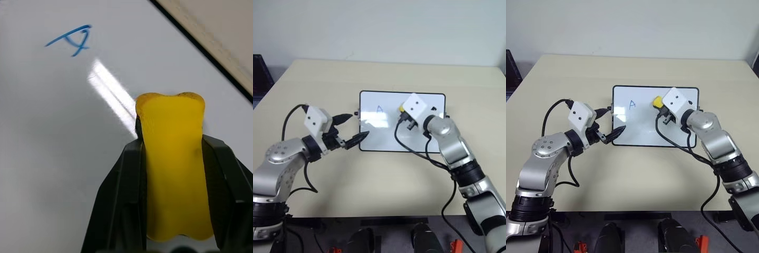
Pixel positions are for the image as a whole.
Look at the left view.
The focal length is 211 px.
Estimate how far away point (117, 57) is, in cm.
13.6
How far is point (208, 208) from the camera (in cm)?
8.7
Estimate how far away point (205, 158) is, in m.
0.09
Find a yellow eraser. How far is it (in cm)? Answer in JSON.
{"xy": [173, 173], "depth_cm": 9.0}
